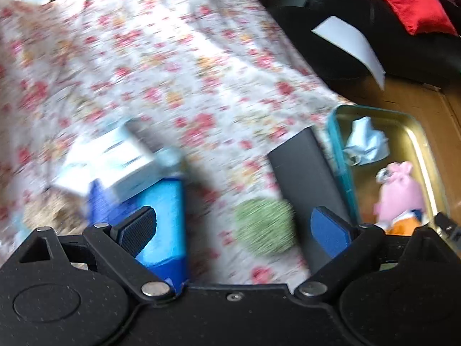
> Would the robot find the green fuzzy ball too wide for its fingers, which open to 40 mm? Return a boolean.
true
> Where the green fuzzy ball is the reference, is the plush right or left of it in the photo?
right
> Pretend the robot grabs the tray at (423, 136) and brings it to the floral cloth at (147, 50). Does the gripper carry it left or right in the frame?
left
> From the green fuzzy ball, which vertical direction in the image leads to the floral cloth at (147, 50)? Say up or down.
up
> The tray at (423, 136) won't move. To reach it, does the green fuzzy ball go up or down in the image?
up
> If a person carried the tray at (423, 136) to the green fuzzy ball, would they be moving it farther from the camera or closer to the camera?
closer
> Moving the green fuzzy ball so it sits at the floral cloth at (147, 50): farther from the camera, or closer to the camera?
farther
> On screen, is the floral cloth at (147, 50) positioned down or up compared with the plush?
up
